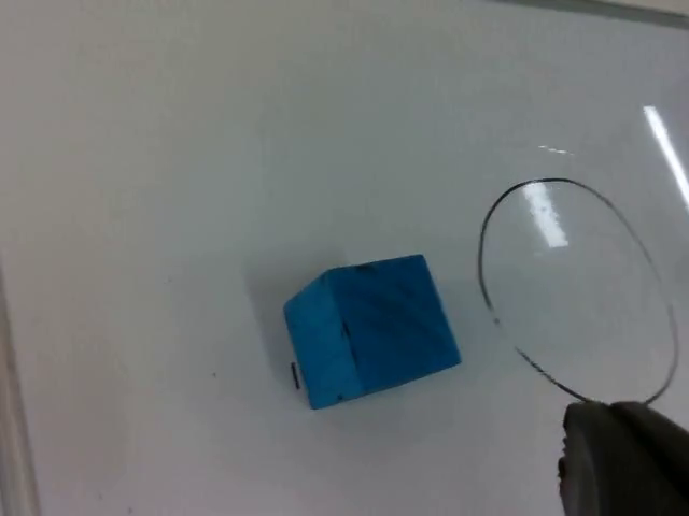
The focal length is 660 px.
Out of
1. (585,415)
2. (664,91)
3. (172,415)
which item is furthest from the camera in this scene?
(664,91)

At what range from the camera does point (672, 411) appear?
396 millimetres

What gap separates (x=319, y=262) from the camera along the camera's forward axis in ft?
1.069

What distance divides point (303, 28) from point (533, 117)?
0.168 metres

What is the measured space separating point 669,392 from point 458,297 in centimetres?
15.2

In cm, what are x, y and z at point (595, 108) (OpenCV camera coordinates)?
(18.0, -11.8, 48.5)

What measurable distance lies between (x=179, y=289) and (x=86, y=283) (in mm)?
37

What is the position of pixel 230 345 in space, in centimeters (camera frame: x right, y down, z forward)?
(-5.2, 3.3, 28.9)

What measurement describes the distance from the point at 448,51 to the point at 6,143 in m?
0.275

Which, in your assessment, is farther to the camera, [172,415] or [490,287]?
[490,287]

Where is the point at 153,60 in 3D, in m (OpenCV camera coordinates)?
(-0.097, -0.103, 0.328)

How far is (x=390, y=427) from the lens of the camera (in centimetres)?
30.8

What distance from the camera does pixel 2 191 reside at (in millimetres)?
271

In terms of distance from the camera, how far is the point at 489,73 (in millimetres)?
445

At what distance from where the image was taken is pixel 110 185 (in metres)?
0.293

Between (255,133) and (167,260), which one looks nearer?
(167,260)

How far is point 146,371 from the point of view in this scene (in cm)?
26.9

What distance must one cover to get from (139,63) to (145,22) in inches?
1.06

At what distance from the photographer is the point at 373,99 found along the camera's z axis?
0.387m

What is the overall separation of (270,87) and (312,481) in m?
0.203

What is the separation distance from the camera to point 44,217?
275mm

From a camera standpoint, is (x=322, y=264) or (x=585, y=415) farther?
(x=322, y=264)

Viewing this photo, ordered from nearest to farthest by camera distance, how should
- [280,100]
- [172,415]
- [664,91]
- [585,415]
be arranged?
[585,415]
[172,415]
[280,100]
[664,91]
